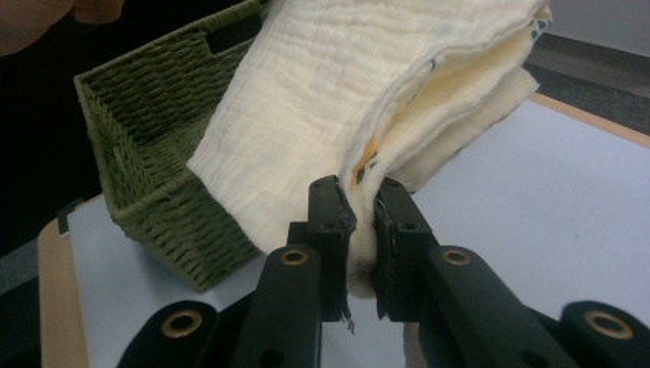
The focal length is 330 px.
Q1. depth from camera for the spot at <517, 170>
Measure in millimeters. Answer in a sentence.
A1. The picture puts the spot at <517, 170> at a depth of 317 mm.

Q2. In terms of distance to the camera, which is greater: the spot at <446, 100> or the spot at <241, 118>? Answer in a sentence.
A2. Ranking the spot at <446, 100> and the spot at <241, 118> by depth, the farther comes out as the spot at <241, 118>.

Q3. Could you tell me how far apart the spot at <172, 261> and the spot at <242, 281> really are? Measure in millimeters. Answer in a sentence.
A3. As the crow flies, the spot at <172, 261> to the spot at <242, 281> is 68 mm.

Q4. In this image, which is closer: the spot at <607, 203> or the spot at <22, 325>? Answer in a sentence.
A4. Weighing the spot at <607, 203> against the spot at <22, 325> for camera distance, the nearer is the spot at <607, 203>.

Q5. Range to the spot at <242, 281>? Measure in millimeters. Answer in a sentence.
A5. Along the camera's viewing axis, the spot at <242, 281> is 293 mm out.

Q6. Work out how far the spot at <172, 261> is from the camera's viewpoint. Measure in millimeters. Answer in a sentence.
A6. The range from the camera to the spot at <172, 261> is 247 mm.

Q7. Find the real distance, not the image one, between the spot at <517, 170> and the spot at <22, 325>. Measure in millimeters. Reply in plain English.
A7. Straight-line distance, the spot at <517, 170> to the spot at <22, 325>: 521 mm.

